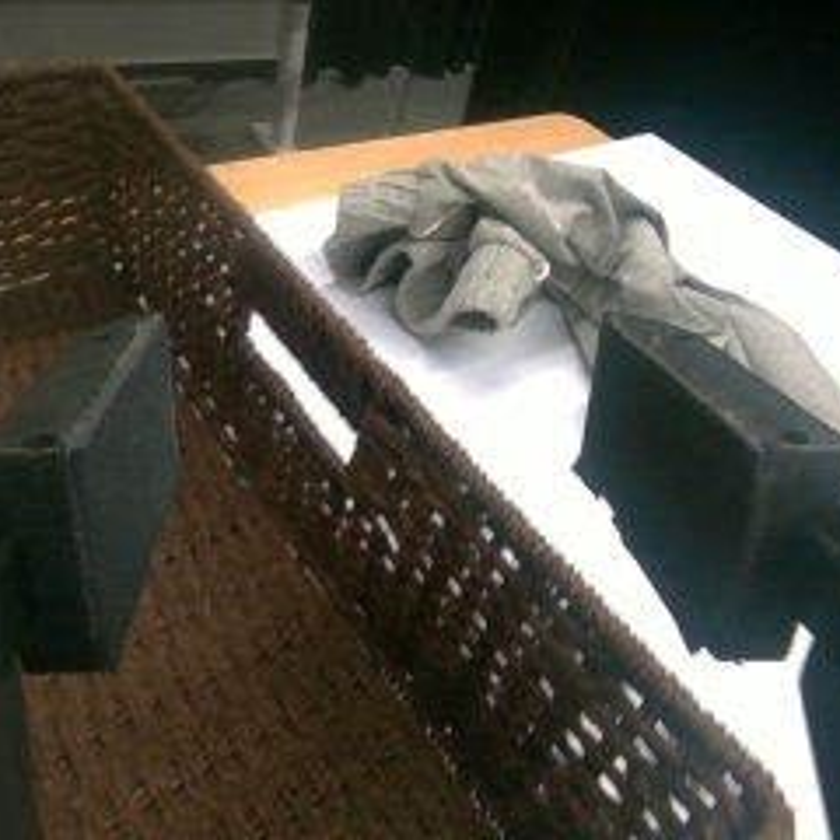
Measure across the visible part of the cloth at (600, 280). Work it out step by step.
Physical span: about 25.6 cm
Endpoints: (340, 197), (806, 347)
Span in pixels = sqrt((806 - 340)^2 + (347 - 197)^2) = 490 px
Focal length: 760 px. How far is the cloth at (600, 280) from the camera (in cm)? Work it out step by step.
Depth = focal length * physical span / span in pixels = 760 * 25.6 / 490 = 39.7 cm
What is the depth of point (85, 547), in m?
0.08
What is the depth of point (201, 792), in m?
0.24
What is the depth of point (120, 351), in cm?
9.6
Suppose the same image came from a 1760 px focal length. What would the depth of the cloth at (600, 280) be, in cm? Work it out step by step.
Depth = focal length * physical span / span in pixels = 1760 * 25.6 / 490 = 92.0 cm
